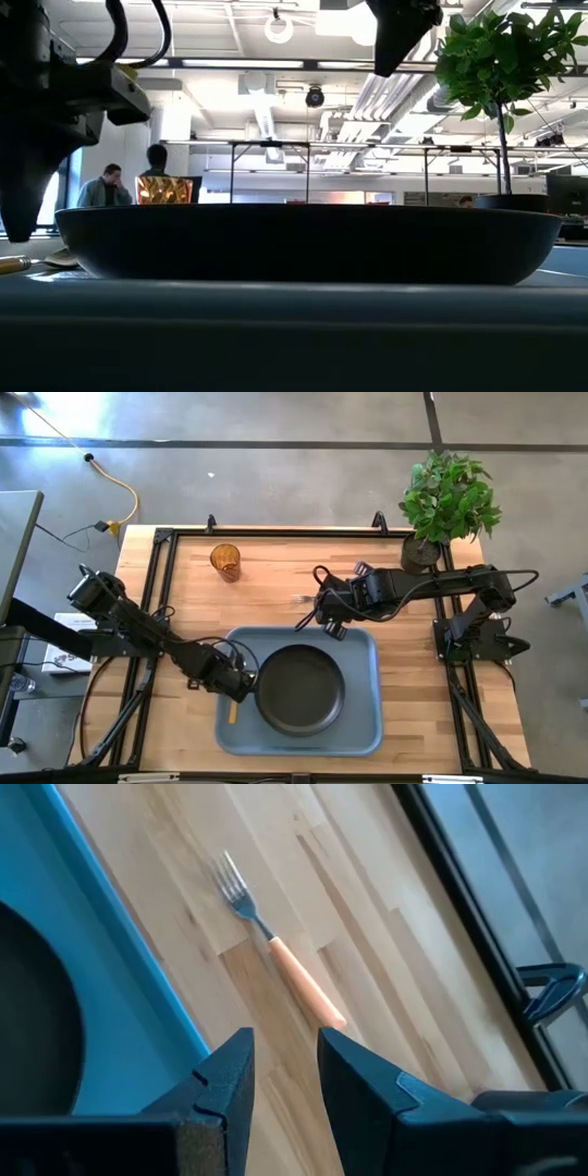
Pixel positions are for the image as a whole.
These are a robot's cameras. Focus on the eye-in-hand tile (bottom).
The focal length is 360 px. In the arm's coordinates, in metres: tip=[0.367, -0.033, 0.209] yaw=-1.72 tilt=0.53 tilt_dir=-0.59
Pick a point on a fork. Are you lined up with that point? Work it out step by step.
Fork: at (304, 981)
Spot straight below the gripper: (209, 1027)
Gap right in the picture ~ 0.090 m
Gap up in the picture ~ 0.044 m
Picture right, in the arm's axes = (cos(yaw), sin(yaw)) = (cos(-1.72), sin(-1.72)) = (-0.149, -0.989)
Picture up, in the arm's axes = (-sin(yaw), cos(yaw)) = (0.989, -0.149)
Move = gap right * picture right + gap up * picture up = 0.090 * (-0.149, -0.989) + 0.044 * (0.989, -0.149) = (0.030, -0.096) m
Goal = tip + move = (0.367, -0.033) + (0.030, -0.096) = (0.397, -0.129) m
Length of the move = sqrt(0.030**2 + (-0.096)**2) = 0.101 m
Lined up (within 0.02 m)? 0.101 >= 0.02, so no
